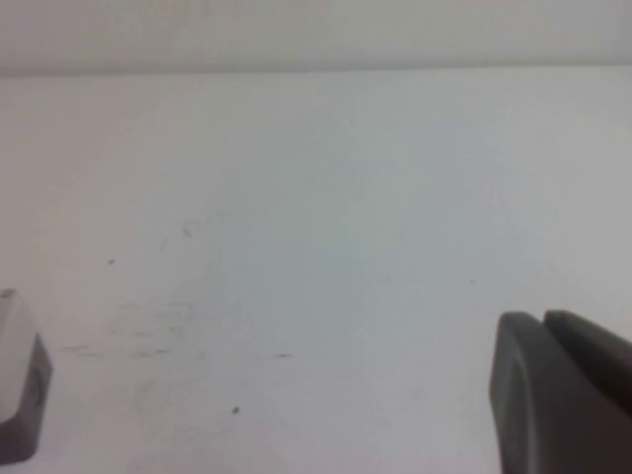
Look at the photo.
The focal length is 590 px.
Pixel (97, 170) is how far from the camera (cm)? A rough figure will do. Spell it out.

Fifty-five centimetres.

Of pixel (599, 226) and pixel (36, 186), which lies nearer to the camera?

Pixel (599, 226).

What's nearer the camera in this picture, pixel (449, 40) or pixel (65, 364)?

Pixel (65, 364).

